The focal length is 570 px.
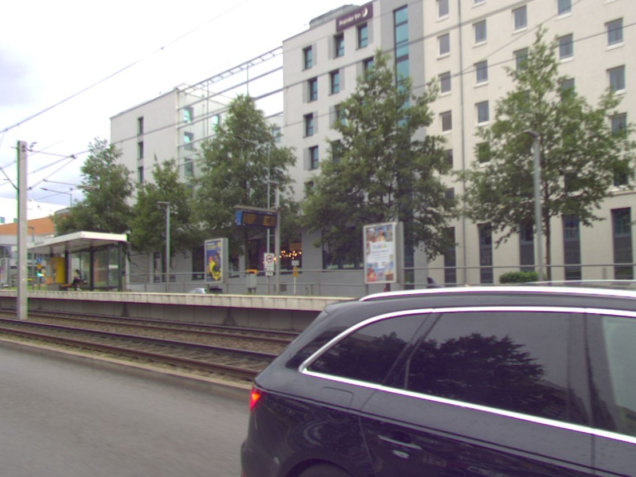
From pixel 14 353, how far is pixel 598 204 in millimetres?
24203

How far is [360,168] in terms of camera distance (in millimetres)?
31258

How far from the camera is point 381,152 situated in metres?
31.3

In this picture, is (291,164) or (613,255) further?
(291,164)

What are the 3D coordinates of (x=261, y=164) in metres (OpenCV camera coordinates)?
(-3.93, -5.16, 41.81)

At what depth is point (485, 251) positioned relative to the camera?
3682 centimetres

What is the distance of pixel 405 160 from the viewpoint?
34159mm

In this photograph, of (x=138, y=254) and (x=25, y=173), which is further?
(x=138, y=254)

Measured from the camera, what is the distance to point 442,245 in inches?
1248

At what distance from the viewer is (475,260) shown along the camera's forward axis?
3696 centimetres

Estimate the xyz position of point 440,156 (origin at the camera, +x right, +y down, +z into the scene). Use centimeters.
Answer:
(757, -492, 3478)

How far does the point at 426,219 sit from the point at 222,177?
16100 mm

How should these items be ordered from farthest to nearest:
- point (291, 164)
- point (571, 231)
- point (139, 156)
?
point (139, 156), point (291, 164), point (571, 231)

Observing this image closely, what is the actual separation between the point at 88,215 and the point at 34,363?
49129 millimetres

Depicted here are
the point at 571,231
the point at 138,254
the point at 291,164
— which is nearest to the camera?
the point at 571,231

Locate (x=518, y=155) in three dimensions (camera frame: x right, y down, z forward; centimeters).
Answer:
(1048, -422, 2916)

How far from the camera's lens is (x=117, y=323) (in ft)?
78.8

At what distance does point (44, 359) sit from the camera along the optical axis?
10.8m

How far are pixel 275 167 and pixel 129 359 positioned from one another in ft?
103

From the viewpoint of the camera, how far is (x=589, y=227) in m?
31.8

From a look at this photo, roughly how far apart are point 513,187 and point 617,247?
406 inches

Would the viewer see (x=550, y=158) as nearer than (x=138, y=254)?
Yes

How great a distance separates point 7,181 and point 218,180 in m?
17.6
